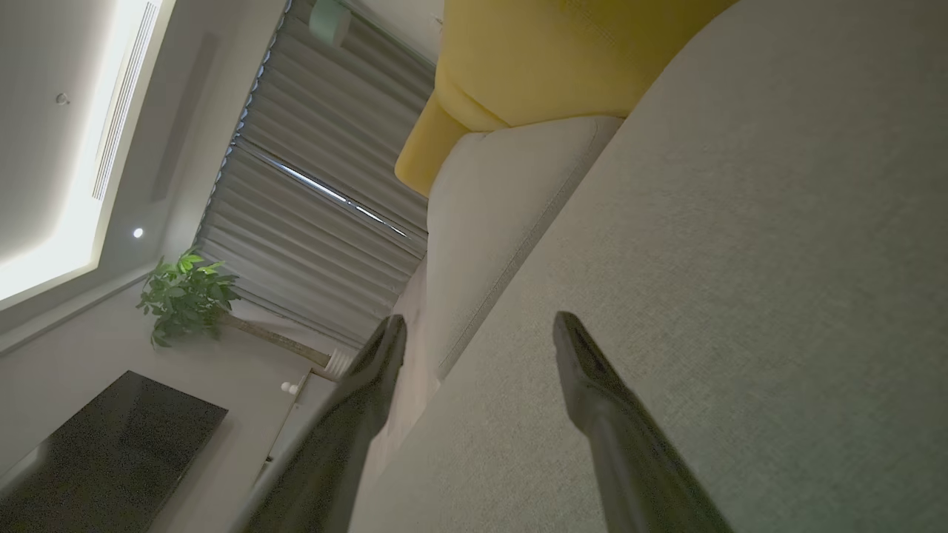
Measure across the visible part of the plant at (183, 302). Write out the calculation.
Actual size ≈ 77.1 cm
Edges: (159, 346), (207, 262)
Size in pixels = √((207 - 159)² + (346 - 262)²) = 97 px
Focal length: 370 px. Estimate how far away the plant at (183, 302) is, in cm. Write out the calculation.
Depth = focal length · actual size / size in pixels = 370 · 77.1 / 97 = 294.1 cm
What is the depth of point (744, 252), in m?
0.181
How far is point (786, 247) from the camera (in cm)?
16.4
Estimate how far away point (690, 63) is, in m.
0.339
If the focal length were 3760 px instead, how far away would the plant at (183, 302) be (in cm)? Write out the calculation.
Depth = focal length · actual size / size in pixels = 3760 · 77.1 / 97 = 2988.6 cm
